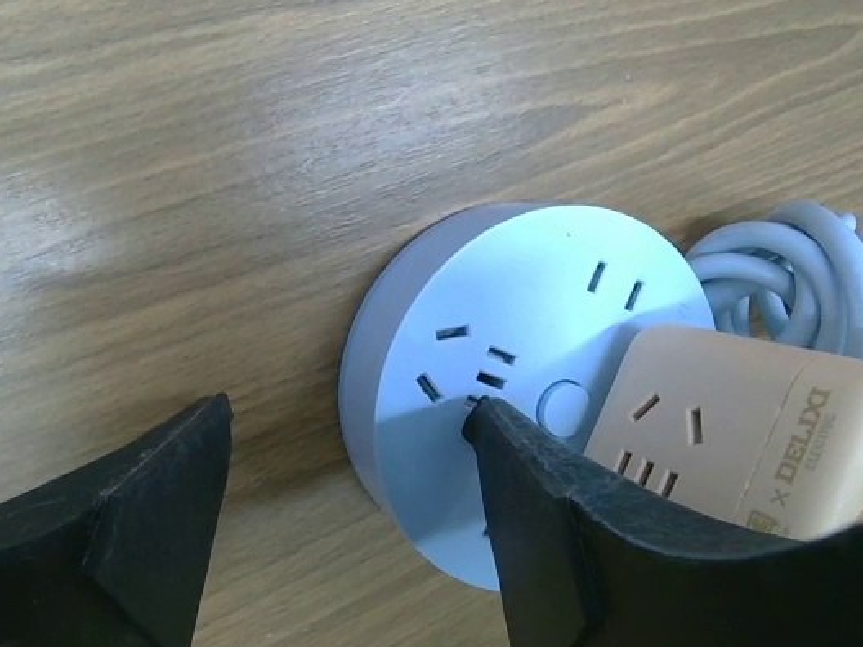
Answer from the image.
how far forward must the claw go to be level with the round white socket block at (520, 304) ~17 mm.
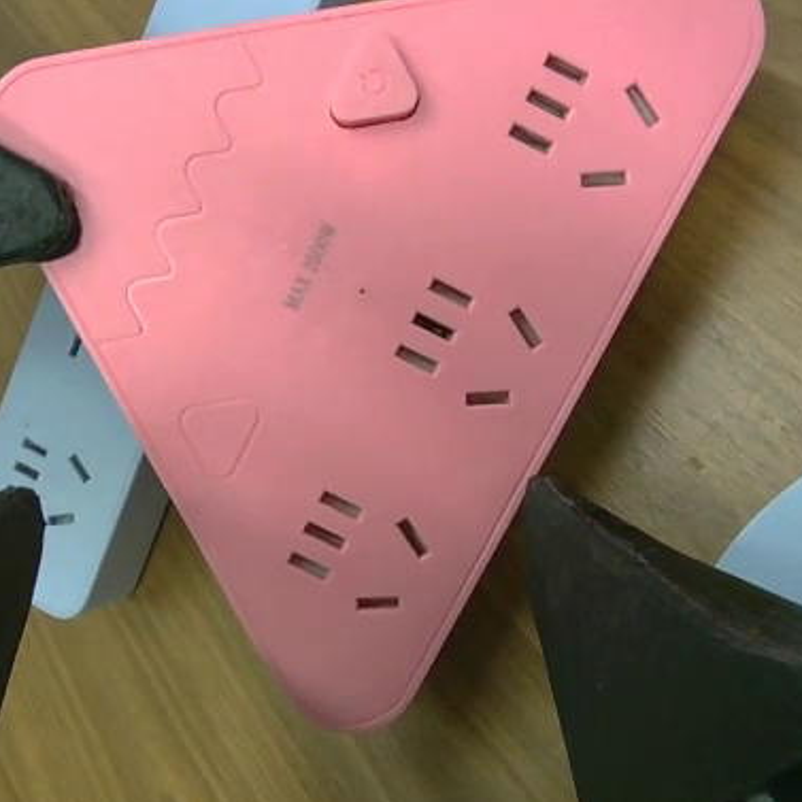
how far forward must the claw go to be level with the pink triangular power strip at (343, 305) ~25 mm.
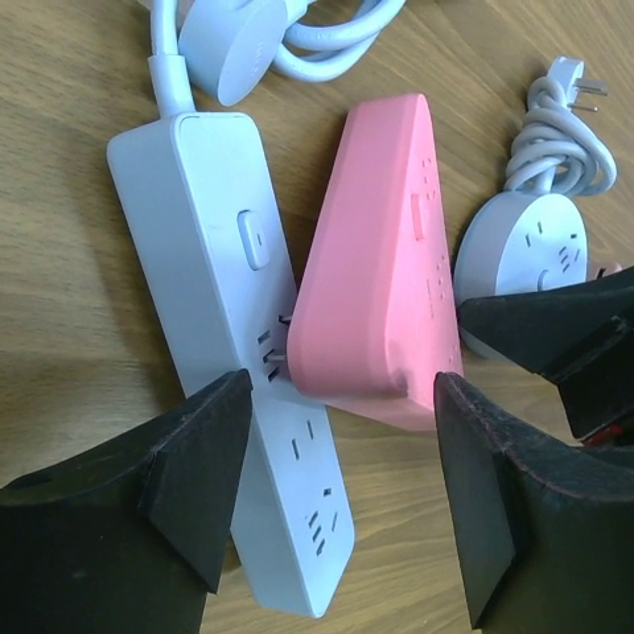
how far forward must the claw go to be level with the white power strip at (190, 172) ~33 mm.
